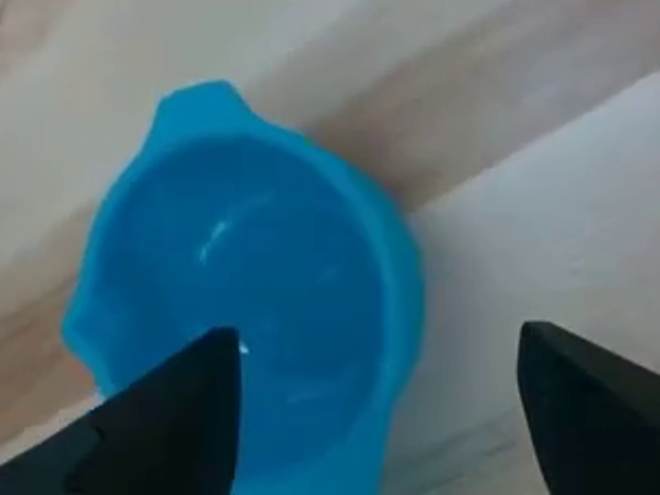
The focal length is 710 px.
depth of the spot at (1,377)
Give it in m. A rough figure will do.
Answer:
0.20
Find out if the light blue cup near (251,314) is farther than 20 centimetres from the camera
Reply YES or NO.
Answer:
NO.
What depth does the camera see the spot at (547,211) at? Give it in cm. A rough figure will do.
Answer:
14
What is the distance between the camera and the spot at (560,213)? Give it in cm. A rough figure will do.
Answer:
14
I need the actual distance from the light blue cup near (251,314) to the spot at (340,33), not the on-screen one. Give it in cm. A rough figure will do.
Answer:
6
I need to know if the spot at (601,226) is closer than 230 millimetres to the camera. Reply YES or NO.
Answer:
YES.
